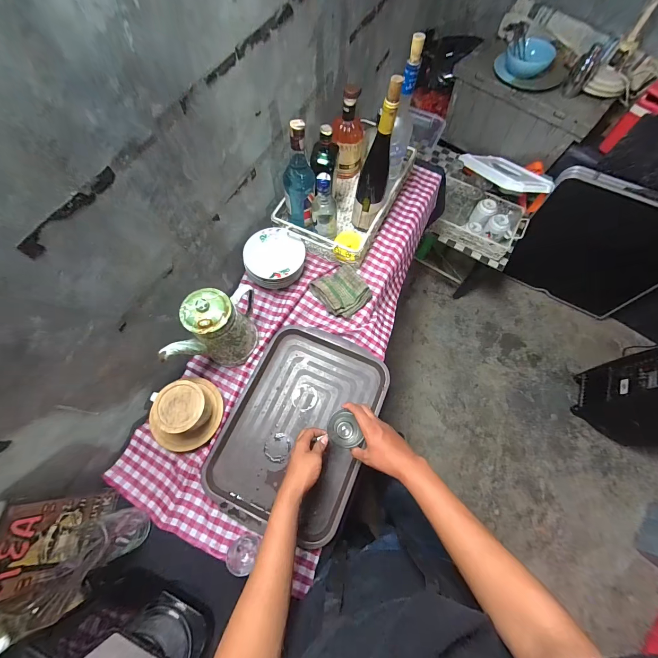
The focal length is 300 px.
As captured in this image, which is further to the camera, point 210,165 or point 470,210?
point 470,210

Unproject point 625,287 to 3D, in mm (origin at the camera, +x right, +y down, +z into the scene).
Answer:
(1475, -204, 1476)

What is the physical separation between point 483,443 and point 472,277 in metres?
0.851

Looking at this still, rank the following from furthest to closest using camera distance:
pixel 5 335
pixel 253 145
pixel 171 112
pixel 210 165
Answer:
pixel 253 145
pixel 210 165
pixel 171 112
pixel 5 335

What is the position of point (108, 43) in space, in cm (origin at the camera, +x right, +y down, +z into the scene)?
(-25.2, -32.6, 34.0)

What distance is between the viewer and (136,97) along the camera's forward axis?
0.390 meters

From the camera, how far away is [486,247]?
4.028 ft

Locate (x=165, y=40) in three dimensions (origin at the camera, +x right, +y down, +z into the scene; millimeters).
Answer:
(-216, -381, 392)

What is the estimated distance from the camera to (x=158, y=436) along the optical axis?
25.18 inches

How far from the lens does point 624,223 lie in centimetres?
139.3

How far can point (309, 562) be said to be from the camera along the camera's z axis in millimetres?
579

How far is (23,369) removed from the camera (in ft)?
1.328

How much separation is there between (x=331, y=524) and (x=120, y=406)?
48.5 centimetres

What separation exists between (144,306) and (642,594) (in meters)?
2.001

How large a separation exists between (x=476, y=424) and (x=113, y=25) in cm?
161.1

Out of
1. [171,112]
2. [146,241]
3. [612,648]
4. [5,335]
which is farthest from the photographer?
[612,648]

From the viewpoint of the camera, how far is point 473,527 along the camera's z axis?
38.7cm

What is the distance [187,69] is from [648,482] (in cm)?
214.5

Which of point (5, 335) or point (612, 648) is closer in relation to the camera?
point (5, 335)

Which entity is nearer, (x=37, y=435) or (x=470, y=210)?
(x=37, y=435)

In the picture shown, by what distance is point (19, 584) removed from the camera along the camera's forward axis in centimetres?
45.0

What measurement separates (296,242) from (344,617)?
69.5 cm

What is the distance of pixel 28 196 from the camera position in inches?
13.01
